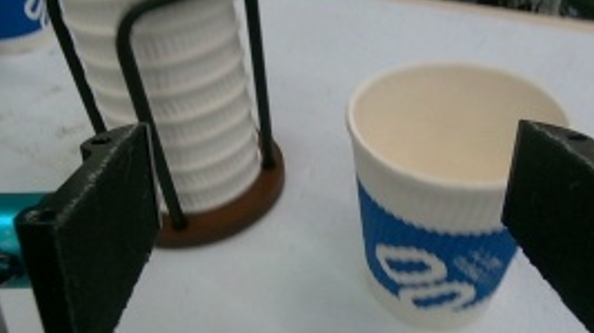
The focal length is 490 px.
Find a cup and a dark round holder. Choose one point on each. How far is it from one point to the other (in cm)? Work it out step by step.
Cup: pixel (437, 112), depth ≈ 20.7 cm
Dark round holder: pixel (201, 227), depth ≈ 24.8 cm
Offset in the image plane ≈ 12.1 cm
Depth offset = 24.8 - 20.7 = 4.1 cm
Straight-line distance = √(offset in the image plane² + depth offset²) = √(12.1² + 4.1²) = 12.8 cm
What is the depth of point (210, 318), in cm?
21.9
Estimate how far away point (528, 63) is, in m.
0.380
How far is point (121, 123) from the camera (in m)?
0.228
